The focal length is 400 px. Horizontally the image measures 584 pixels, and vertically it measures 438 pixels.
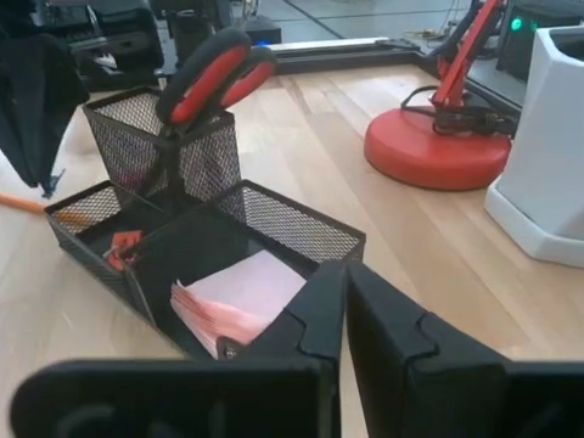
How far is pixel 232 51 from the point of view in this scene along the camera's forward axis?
0.205 m

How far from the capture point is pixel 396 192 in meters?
0.364

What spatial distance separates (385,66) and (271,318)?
0.563m

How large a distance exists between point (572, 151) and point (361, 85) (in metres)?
0.389

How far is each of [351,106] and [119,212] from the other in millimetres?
330

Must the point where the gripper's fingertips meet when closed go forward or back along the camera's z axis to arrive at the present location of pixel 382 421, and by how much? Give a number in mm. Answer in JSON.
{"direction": "back", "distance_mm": 38}

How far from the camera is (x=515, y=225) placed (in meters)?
0.303

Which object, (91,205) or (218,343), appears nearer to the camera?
(218,343)

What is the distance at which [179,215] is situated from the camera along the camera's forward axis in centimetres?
25.4

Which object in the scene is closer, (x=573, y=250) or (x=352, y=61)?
(x=573, y=250)

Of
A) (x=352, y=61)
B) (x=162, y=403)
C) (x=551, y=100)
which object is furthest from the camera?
(x=352, y=61)

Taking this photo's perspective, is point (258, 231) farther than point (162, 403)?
Yes

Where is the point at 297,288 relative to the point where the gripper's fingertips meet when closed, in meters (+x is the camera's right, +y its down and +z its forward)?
(-0.012, 0.027, 0.146)

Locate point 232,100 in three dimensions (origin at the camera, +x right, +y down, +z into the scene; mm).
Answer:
(-36, -74, 246)

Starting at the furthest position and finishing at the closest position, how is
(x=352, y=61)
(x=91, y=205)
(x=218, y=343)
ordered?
(x=352, y=61)
(x=91, y=205)
(x=218, y=343)

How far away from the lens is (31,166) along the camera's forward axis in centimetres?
22.2

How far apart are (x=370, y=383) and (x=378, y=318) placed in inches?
0.65

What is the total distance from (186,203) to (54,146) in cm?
8.3

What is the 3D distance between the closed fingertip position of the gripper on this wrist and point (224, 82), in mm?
156

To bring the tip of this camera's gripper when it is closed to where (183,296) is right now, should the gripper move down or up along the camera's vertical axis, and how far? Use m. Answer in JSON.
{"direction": "down", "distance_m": 0.028}

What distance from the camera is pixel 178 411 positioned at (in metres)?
0.035

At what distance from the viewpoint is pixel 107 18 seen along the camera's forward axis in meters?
0.247

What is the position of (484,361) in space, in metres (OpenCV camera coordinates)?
(0.027, 0.020, 0.055)

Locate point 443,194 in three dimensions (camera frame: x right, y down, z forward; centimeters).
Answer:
(14.1, -2.3, 36.0)

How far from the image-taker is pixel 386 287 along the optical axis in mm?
84

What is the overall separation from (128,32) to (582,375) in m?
0.291

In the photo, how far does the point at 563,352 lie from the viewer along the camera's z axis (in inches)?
8.88
